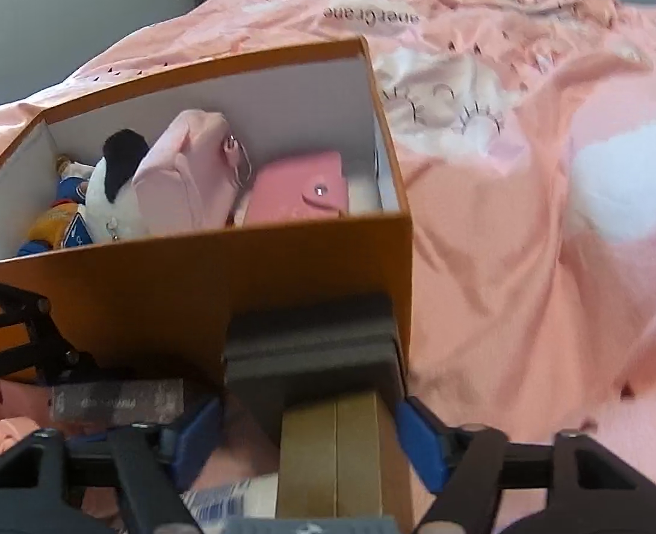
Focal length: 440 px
Estimate depth: the gold box at (335, 455). Report lengths in centimeters. Just the number. Answer: 16.6
How far back from the lens is the dark grey case at (311, 367) (centimeters)? Just the number. Answer: 17.6
Does the pink bag at (185, 174) appear closer to the camera than the point at (90, 342) in this picture? Answer yes or no. Answer: no
distance from camera to the plush toy at (114, 187) (centimeters)? Just the number. Answer: 29.0
Depth of the pink wallet at (300, 192) from the viewer (centimeters)? Just the number. Answer: 33.9
Has the pink bedspread at (588, 252) got more than 50cm of space between it and the camera? Answer yes or no. Answer: no
What's the distance from my viewpoint to the orange box at (197, 277) (centimeters)? Just the number. Answer: 18.3
